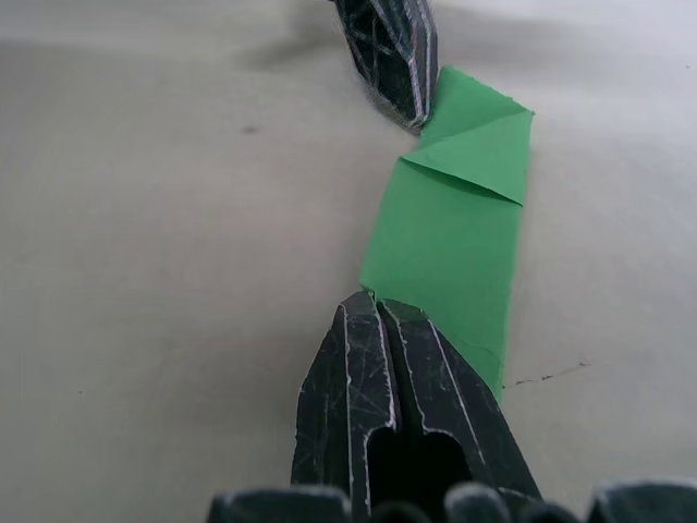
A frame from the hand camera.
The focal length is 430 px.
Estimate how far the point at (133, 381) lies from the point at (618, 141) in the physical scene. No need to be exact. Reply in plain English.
A string stretched from the point at (618, 141) to the point at (133, 381) would measure 17 centimetres.
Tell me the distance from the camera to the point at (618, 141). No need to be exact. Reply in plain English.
Relative to the camera, the point at (618, 141) sits at a depth of 15 centimetres.
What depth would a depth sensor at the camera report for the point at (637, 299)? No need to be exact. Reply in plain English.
The camera is separated from the point at (637, 299) by 11 centimetres.
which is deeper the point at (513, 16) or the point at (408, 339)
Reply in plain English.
When the point at (513, 16) and the point at (408, 339) are compared by camera distance, the farther is the point at (513, 16).
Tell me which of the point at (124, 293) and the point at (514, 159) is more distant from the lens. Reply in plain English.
Of the point at (124, 293) and the point at (514, 159), the one farther from the camera is the point at (514, 159).
